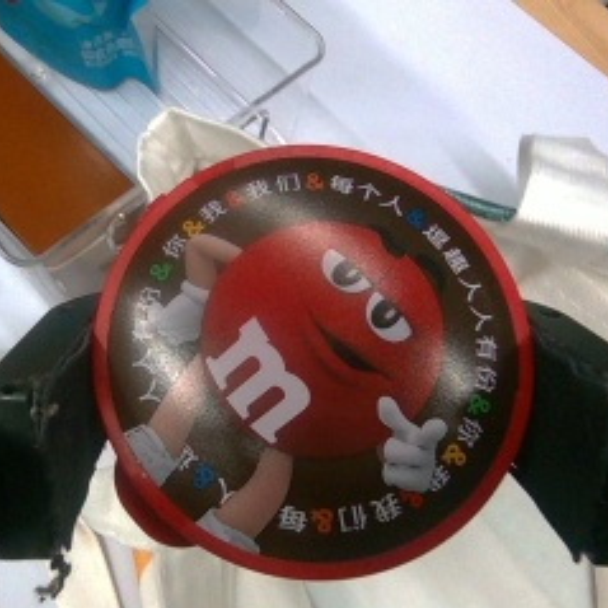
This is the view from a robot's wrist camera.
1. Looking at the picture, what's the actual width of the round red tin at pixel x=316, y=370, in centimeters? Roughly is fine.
~6 cm
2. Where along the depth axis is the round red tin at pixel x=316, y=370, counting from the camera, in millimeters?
~82 mm
